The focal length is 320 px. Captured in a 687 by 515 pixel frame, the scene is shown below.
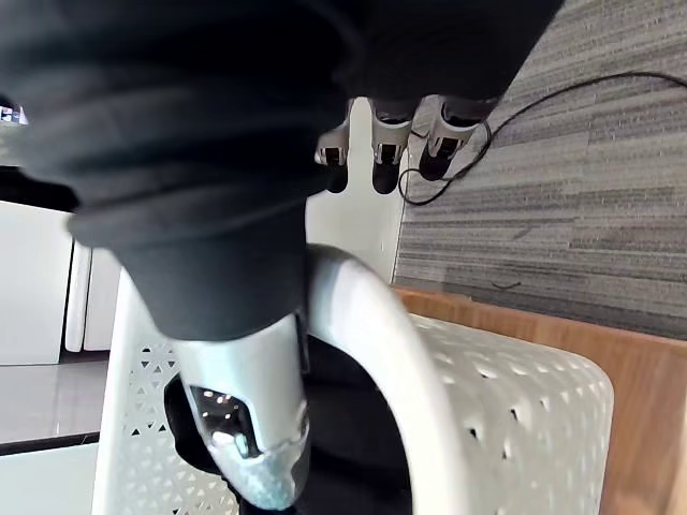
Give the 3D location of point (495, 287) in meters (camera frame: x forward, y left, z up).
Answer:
(0.624, -0.309, -0.033)

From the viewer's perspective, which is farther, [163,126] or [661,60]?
[661,60]

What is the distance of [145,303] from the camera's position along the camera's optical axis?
0.047m

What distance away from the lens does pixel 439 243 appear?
29.26 inches

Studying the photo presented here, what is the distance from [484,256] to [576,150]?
0.231 meters

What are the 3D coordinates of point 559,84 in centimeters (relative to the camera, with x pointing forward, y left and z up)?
(57.4, -40.2, 33.2)

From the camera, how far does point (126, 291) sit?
0.660ft

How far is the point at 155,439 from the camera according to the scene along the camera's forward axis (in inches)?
9.03

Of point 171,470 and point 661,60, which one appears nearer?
point 171,470

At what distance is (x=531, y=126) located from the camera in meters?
0.605

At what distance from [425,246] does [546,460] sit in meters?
0.705

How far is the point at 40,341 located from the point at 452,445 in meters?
0.539

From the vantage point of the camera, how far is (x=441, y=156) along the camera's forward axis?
0.157 m

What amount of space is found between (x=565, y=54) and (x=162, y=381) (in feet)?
2.580

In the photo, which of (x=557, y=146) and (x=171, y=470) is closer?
(x=171, y=470)

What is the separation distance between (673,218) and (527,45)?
1.857 feet

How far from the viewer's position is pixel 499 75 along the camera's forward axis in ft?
0.236

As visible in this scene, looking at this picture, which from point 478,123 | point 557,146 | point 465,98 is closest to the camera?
point 465,98

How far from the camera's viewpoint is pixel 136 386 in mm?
224

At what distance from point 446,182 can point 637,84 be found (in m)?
0.346

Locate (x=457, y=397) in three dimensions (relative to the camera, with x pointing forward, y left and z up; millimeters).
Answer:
(79, -30, -31)

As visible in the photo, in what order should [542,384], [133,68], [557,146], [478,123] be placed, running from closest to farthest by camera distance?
[133,68]
[542,384]
[478,123]
[557,146]

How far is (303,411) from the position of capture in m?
0.061
